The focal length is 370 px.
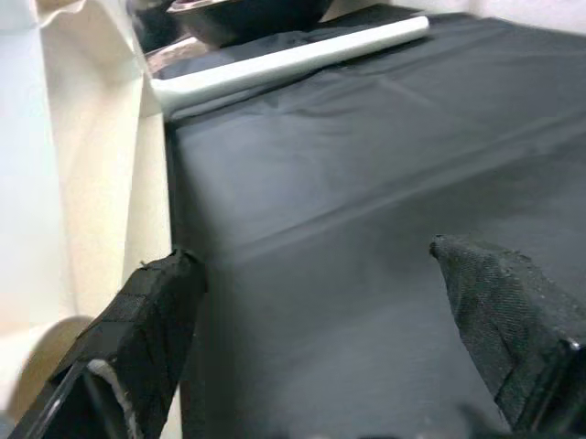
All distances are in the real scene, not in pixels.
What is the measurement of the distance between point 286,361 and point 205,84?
37.8 centimetres

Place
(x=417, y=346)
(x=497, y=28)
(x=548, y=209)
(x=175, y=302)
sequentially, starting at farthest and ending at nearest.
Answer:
(x=497, y=28) → (x=548, y=209) → (x=417, y=346) → (x=175, y=302)

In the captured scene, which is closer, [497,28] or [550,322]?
[550,322]

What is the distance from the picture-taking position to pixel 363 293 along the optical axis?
212 millimetres

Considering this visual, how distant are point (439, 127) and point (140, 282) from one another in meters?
0.318

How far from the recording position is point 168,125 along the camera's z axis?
0.470 meters

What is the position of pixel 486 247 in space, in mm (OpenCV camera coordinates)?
(43, 7, 84)

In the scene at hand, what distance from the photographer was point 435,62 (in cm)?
45.2

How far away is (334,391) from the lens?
0.172 meters

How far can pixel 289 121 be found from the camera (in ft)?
1.342

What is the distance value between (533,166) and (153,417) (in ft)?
0.940

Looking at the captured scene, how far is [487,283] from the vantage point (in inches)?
3.12

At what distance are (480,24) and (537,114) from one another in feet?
0.935

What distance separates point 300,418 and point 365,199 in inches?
6.27

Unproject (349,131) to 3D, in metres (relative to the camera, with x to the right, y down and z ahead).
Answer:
(0.052, -0.086, 0.365)

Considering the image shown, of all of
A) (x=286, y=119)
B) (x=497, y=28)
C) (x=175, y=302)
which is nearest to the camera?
(x=175, y=302)

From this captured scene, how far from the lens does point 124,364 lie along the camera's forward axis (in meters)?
0.063

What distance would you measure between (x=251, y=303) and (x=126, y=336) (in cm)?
16.2

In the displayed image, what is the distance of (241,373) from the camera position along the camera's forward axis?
0.188m

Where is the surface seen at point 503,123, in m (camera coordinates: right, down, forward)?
(0.177, -0.082, 0.317)

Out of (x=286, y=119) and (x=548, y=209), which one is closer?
(x=548, y=209)

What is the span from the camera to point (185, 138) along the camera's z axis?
1.409 ft

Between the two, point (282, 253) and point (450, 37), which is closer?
point (282, 253)
